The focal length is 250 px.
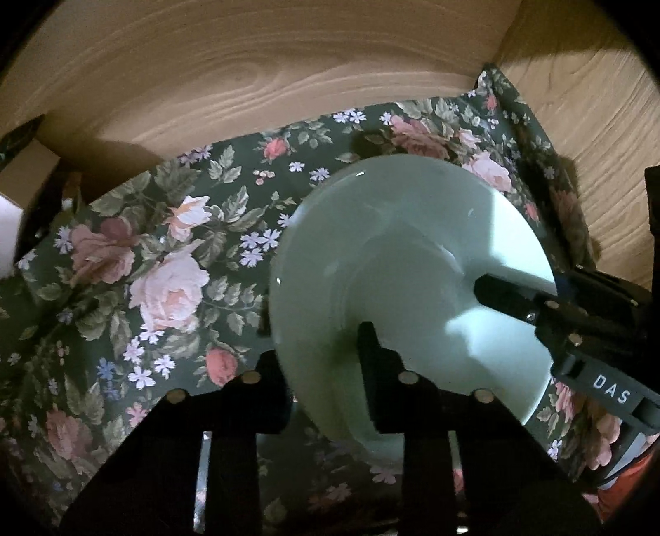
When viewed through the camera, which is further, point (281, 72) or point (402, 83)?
point (402, 83)

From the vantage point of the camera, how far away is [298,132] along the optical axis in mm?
183

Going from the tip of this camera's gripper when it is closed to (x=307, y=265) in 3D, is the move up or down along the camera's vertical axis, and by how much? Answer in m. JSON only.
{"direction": "up", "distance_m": 0.035}

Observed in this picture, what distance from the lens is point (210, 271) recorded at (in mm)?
129

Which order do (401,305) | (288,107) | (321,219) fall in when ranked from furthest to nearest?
1. (288,107)
2. (401,305)
3. (321,219)

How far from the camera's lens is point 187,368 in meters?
0.11

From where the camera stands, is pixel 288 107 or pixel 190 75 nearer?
pixel 190 75

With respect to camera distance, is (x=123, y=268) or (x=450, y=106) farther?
(x=450, y=106)

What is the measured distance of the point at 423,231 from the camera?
0.14 meters

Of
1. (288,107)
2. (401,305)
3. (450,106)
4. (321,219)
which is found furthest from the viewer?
(450,106)

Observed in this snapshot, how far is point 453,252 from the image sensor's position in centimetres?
14.1

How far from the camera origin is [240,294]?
12.6cm

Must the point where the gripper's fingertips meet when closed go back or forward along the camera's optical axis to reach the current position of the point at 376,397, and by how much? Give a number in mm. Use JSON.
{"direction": "back", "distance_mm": 61}

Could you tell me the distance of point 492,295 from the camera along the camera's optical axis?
0.11 meters

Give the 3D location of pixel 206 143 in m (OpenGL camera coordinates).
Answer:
(-0.096, 0.095, -0.164)

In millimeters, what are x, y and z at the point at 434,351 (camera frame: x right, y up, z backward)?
(58, -47, -126)

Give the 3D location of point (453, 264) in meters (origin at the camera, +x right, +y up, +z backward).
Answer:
(0.076, 0.001, -0.143)

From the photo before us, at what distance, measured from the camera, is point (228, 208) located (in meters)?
0.15

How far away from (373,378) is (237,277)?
88mm

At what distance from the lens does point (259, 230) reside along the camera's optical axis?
0.15m

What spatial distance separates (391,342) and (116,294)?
0.17 meters

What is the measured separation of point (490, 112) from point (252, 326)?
1.064ft

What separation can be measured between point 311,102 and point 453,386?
22.6cm

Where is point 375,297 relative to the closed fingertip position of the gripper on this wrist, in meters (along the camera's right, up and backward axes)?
(0.024, 0.018, -0.002)

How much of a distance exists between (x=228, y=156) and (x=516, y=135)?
294 mm

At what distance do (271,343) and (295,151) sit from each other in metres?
0.14

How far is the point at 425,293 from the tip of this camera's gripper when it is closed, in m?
0.06
